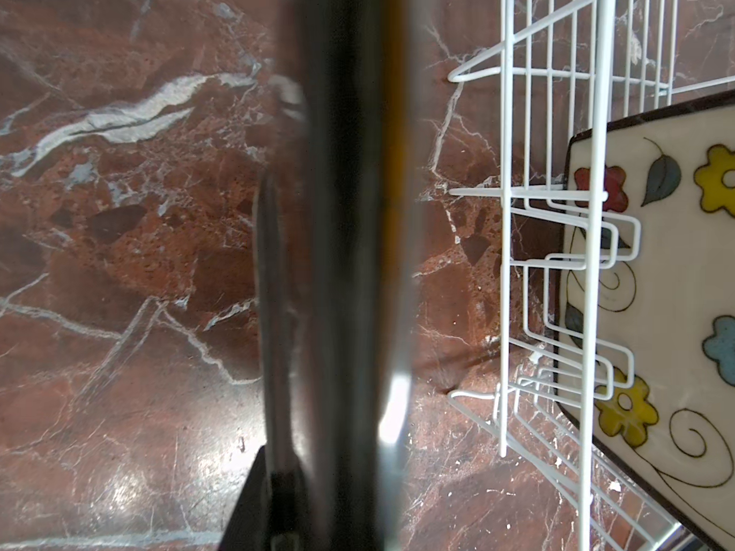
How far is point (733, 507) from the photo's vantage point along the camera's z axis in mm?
224

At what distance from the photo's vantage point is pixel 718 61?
486 mm

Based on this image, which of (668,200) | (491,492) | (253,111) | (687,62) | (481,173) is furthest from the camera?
(687,62)

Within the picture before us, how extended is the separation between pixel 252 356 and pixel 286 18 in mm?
185

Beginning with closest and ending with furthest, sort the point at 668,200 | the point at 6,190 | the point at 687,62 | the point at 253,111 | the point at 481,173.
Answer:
the point at 6,190, the point at 253,111, the point at 668,200, the point at 481,173, the point at 687,62

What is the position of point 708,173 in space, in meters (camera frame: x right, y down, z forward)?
(0.175, -0.051, 0.219)

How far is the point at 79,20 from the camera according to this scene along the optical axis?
0.468ft

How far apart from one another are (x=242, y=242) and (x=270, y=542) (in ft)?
0.523

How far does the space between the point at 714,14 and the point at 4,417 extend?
727 millimetres

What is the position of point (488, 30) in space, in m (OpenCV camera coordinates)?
(0.088, -0.172, 0.282)

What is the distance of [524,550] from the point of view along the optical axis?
0.404 metres

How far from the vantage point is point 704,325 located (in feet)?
0.760

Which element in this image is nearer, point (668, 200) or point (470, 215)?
point (668, 200)

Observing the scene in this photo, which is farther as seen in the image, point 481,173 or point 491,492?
point 491,492

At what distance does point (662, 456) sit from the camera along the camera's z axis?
0.843 feet

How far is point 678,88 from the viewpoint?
1.459 ft

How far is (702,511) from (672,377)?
0.066 metres

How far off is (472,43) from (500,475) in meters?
0.346

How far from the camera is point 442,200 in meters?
0.280

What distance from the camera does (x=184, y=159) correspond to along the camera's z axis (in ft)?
0.577

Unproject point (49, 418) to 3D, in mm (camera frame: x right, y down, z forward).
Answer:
(-157, 67, 158)

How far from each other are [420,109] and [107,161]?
0.198 meters

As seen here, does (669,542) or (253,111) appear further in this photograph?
(669,542)
